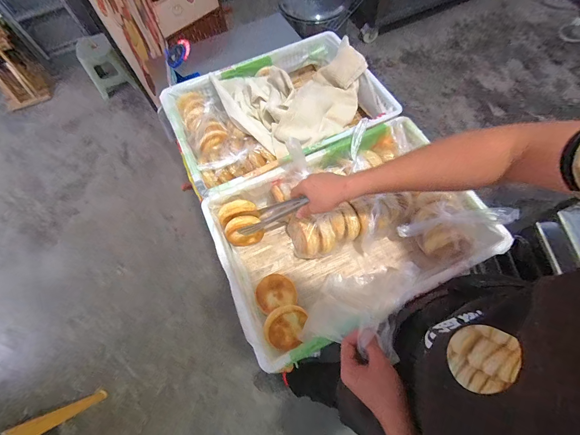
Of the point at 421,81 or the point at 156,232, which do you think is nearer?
the point at 156,232

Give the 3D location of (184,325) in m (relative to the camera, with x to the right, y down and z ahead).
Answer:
(-0.557, 0.573, 1.439)

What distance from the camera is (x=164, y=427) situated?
1.276 meters

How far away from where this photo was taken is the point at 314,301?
66.7 cm

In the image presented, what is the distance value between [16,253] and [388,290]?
2166 mm

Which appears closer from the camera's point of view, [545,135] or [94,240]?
[545,135]

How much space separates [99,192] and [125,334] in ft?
3.148

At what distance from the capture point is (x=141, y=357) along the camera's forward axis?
1379mm

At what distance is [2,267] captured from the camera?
1.632 meters

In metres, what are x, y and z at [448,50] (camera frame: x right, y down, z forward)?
(1.259, -1.328, 2.171)

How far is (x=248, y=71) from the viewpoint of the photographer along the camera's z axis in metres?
0.861

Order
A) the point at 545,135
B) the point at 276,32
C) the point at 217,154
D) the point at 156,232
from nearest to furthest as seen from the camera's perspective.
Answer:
the point at 545,135, the point at 217,154, the point at 276,32, the point at 156,232

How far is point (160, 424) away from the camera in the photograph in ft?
4.201

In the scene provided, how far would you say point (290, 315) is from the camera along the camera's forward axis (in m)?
0.596

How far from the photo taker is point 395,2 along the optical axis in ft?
7.299

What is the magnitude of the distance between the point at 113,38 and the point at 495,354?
1.391 meters

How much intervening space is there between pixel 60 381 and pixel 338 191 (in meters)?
1.717

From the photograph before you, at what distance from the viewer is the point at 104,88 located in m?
2.197

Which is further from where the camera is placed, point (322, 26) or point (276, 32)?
point (322, 26)

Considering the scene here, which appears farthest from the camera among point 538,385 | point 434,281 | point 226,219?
point 226,219

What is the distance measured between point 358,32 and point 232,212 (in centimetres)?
221.5

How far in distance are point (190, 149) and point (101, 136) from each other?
1.766m

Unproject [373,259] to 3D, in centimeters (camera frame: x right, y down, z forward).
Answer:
(21.5, 10.9, 70.1)
